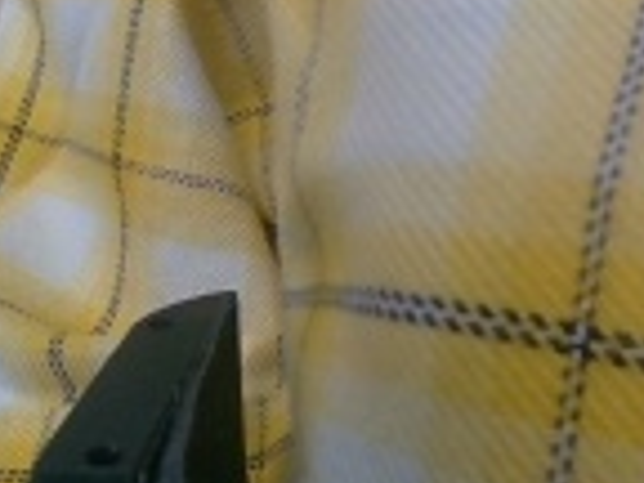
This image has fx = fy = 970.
1. how far away is the cloth located at (597, 216) from the camera in this shot
Give it in cm.
6.4
2. What is the depth value of the spot at pixel (538, 225)? Give it in cm.
6.5
3. More than 12 centimeters between the camera and the spot at pixel (588, 418)?
No
4. the depth at the spot at pixel (440, 230)? Give it in cm.
6.8
5. farther from camera: the spot at pixel (140, 69) or the spot at pixel (485, 145)?
spot at pixel (140, 69)
6. What is the depth value of the spot at pixel (543, 11)? Give it in cm.
6.8
7. Depth to the spot at pixel (538, 248), please. Give it in cm.
6.5
